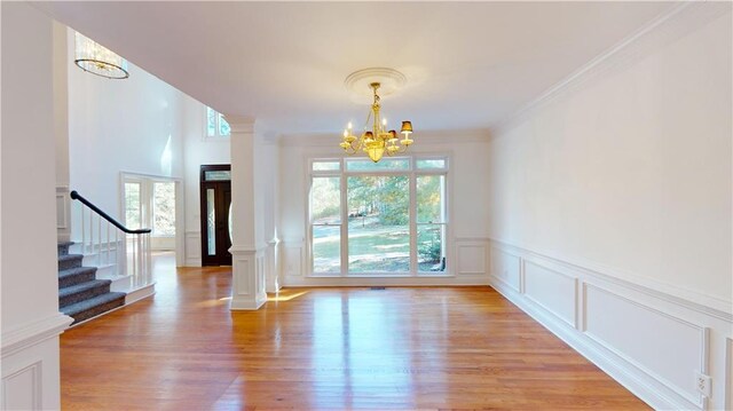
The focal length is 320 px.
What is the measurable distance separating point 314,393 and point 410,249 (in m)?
3.45

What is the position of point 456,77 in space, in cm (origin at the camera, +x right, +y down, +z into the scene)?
(82, -117, 292)

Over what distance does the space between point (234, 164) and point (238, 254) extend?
1.22 meters

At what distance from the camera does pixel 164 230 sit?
9477 mm

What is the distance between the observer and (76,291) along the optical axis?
13.2 feet

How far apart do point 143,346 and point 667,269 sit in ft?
14.6

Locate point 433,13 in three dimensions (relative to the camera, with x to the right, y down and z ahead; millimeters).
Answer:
(403, -1157, 1927)

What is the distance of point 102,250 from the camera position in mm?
4832

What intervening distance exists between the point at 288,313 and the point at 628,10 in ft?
14.0

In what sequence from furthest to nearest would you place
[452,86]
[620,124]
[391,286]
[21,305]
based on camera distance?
[391,286] > [452,86] > [620,124] > [21,305]

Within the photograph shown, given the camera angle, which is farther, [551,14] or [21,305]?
[551,14]

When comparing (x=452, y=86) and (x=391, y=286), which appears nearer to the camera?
(x=452, y=86)

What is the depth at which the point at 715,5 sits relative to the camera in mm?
1755

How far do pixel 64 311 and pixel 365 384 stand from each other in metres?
3.73

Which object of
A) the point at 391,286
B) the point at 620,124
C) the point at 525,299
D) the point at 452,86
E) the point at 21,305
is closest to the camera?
the point at 21,305

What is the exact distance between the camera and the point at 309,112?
4.02 meters

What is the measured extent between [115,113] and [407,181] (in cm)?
531

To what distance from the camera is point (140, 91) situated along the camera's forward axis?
6.35 m

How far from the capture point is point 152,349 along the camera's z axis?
10.3 feet

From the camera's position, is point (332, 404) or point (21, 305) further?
point (332, 404)

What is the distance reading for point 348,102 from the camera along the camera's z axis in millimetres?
3594

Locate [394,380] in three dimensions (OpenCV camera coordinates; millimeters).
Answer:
(223, 1393, 2547)

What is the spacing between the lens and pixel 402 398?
2.32 metres
